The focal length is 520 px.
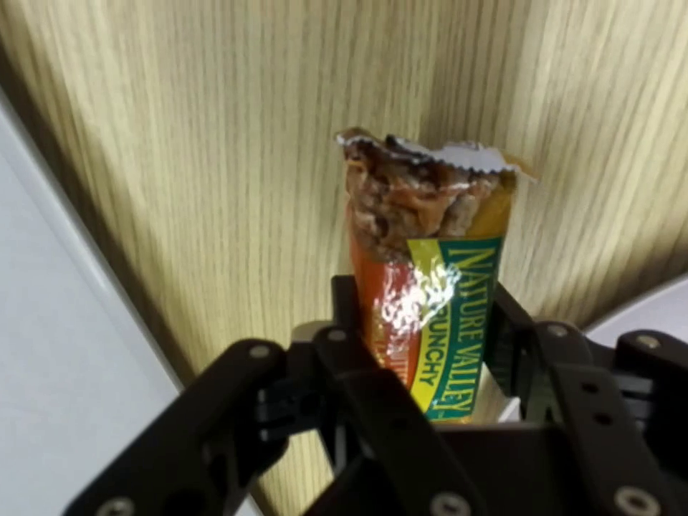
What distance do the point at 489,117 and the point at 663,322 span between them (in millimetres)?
99

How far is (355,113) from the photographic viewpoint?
0.17 m

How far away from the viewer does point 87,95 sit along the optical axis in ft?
0.58

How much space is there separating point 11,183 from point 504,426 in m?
0.19

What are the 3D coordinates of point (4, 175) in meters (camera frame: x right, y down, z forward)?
(-0.129, -0.031, 0.193)

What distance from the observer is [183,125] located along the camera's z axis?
0.18 metres

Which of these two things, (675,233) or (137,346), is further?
(137,346)

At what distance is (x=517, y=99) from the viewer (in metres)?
0.16

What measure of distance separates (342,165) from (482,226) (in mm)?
62

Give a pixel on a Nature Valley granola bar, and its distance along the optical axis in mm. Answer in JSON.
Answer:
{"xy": [428, 208], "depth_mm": 129}

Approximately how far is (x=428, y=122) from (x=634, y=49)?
0.194ft

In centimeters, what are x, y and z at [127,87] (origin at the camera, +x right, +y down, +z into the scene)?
(-7.3, -5.8, 17.3)

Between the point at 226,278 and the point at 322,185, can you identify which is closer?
the point at 322,185

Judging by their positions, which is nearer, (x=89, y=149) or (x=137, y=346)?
(x=89, y=149)

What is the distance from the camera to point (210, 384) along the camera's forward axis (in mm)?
106

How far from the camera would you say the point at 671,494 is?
73 millimetres

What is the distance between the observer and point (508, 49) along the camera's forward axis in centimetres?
15.4

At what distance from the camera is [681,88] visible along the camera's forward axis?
0.15 meters
